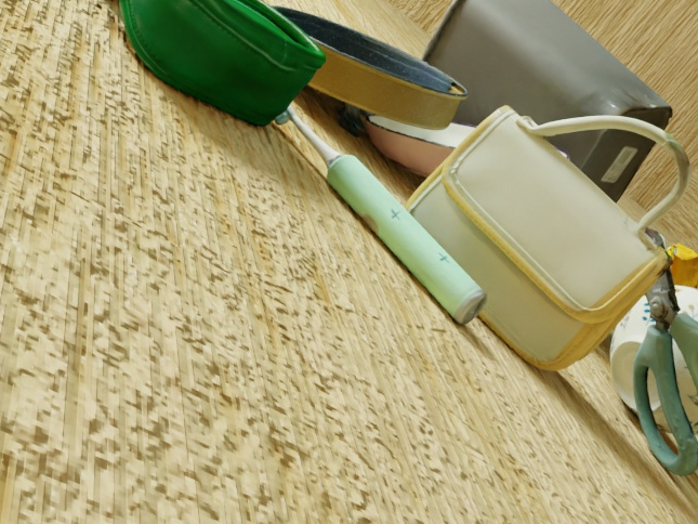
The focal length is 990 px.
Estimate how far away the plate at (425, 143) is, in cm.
92.3
